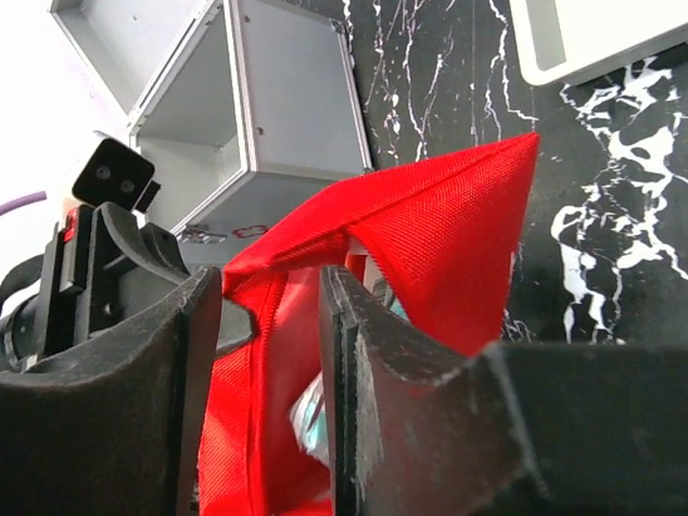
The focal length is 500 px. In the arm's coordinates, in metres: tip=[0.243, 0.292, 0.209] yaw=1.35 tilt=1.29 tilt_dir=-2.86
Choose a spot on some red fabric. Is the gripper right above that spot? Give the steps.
Red fabric: at (438, 220)
Going straight down, the gripper lands at: (594, 275)
Error right in the image ≈ 0.016 m, after correcting for the viewing angle (in raw pixels, the point is left of the landing spot)
Error up in the image ≈ 0.018 m
Image right, in the arm's axes = (cos(yaw), sin(yaw)) = (cos(1.35), sin(1.35)) = (0.219, 0.976)
Image up, in the arm's axes = (-sin(yaw), cos(yaw)) = (-0.976, 0.219)
Move = error right × image right + error up × image up = 0.016 × (0.219, 0.976) + 0.018 × (-0.976, 0.219) = (-0.014, 0.020) m
Target = tip + move = (0.243, 0.292) + (-0.014, 0.020) = (0.229, 0.312) m
Distance to move = √((-0.014)² + 0.020²) = 0.024 m
Lined up (within 0.02 m)? 0.024 ≥ 0.02, so no
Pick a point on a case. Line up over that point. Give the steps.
Case: at (246, 126)
Going straight down, the gripper lands at: (594, 275)
Error right in the image ≈ -0.160 m
Error up in the image ≈ 0.100 m
Image right, in the arm's axes = (cos(yaw), sin(yaw)) = (cos(1.35), sin(1.35)) = (0.219, 0.976)
Image up, in the arm's axes = (-sin(yaw), cos(yaw)) = (-0.976, 0.219)
Move = error right × image right + error up × image up = -0.160 × (0.219, 0.976) + 0.100 × (-0.976, 0.219) = (-0.133, -0.134) m
Target = tip + move = (0.243, 0.292) + (-0.133, -0.134) = (0.110, 0.158) m
Distance to move = √((-0.133)² + (-0.134)²) = 0.189 m
Lined up to begin with (within 0.02 m)? 0.189 ≥ 0.02, so no
